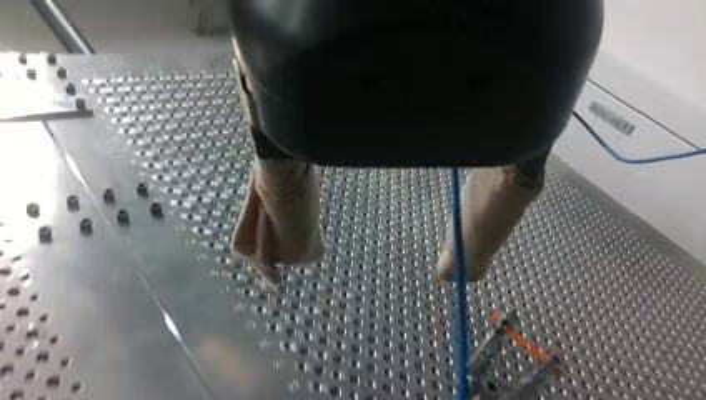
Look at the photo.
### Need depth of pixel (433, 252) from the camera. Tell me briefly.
560 mm from the camera.

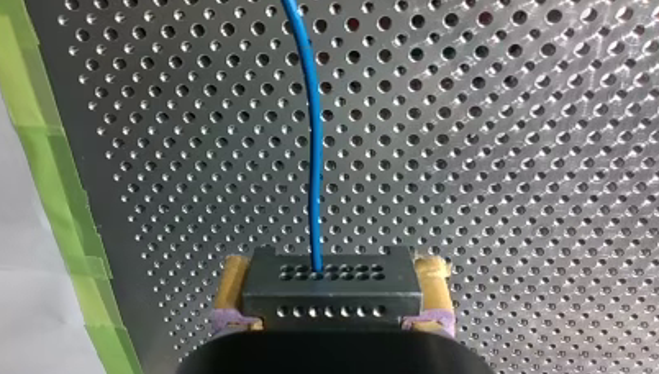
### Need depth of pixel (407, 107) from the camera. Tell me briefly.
339 mm from the camera.

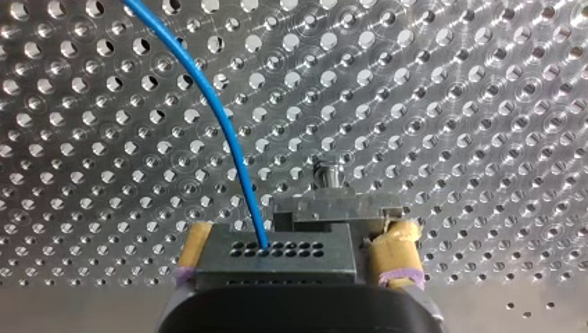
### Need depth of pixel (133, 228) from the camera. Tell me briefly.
288 mm from the camera.

